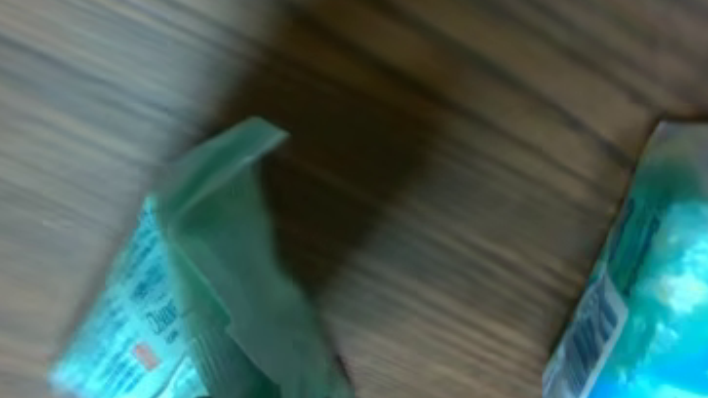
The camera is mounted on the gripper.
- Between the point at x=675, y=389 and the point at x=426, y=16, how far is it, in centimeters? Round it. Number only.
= 8
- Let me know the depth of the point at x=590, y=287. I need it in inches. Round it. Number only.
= 5
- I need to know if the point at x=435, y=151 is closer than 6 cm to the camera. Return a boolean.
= False
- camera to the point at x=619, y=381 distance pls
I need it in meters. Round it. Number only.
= 0.12
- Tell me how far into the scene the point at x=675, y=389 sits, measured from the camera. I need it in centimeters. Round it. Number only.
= 12
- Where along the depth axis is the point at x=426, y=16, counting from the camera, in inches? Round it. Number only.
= 4
